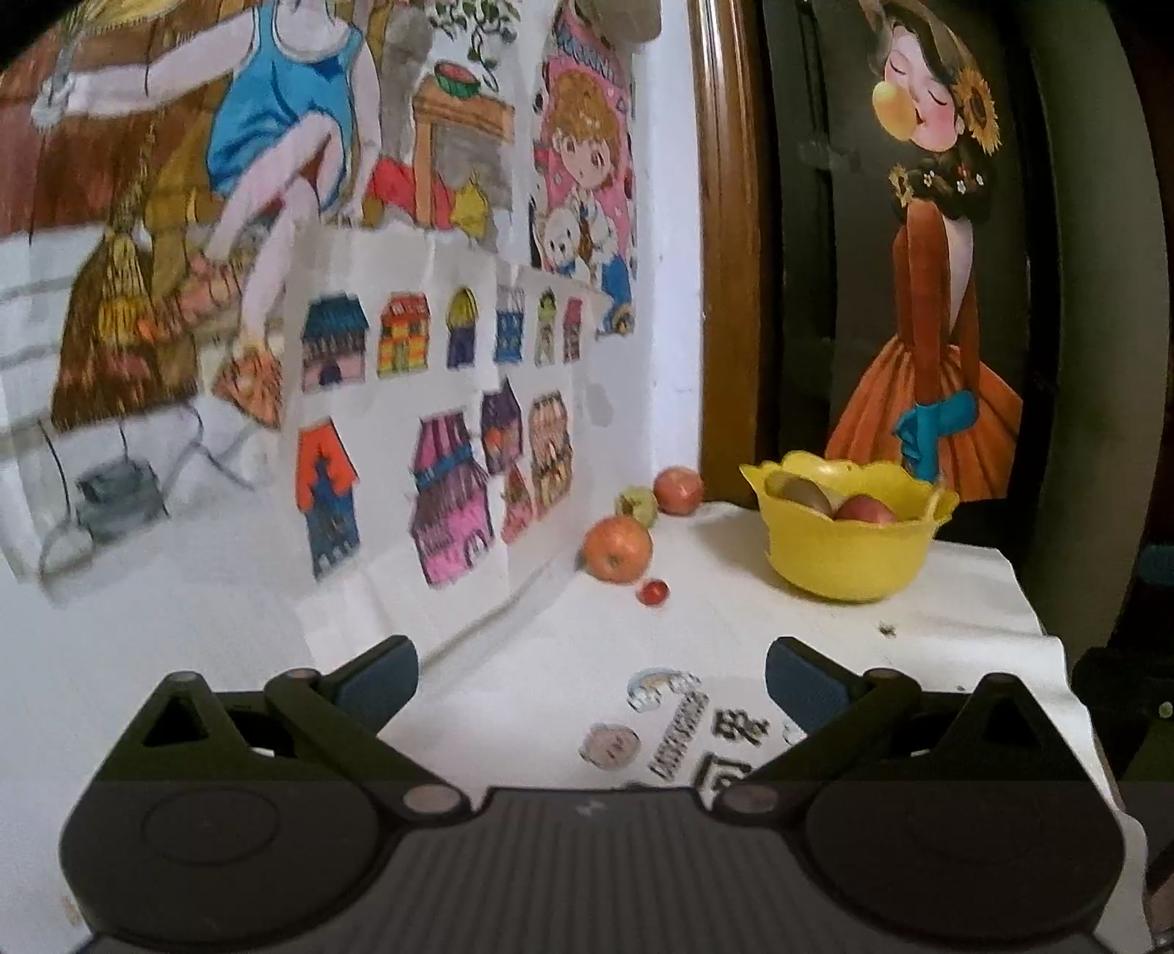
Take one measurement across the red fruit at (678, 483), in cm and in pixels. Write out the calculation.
Actual span ~ 6.3 cm
Edge pixels: (678, 467), (678, 515)
Apparent span = 515 - 467 = 48 px
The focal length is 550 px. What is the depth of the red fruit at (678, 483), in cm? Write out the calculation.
Depth = focal length * actual span / apparent span = 550 * 6.3 / 48 = 72.2 cm
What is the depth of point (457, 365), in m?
0.342
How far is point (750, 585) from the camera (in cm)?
52.2
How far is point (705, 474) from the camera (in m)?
0.759
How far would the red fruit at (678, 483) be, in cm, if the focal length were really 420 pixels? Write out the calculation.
Depth = focal length * actual span / apparent span = 420 * 6.3 / 48 = 55.1 cm
